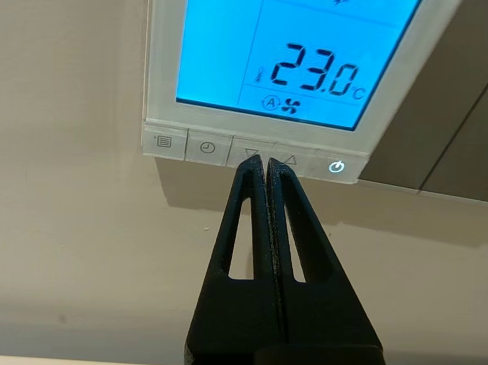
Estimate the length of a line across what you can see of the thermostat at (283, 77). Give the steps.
True size ≈ 8.6 cm
Opposite edges: (146, 77), (415, 77)
Apparent size = 415 - 146 = 269 px
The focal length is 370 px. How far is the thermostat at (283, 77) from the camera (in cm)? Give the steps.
Depth = focal length · true size / apparent size = 370 · 8.6 / 269 = 11.8 cm
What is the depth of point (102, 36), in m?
0.126
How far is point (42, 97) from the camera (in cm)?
14.0
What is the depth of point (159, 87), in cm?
11.9
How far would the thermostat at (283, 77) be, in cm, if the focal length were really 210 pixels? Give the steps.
Depth = focal length · true size / apparent size = 210 · 8.6 / 269 = 6.7 cm
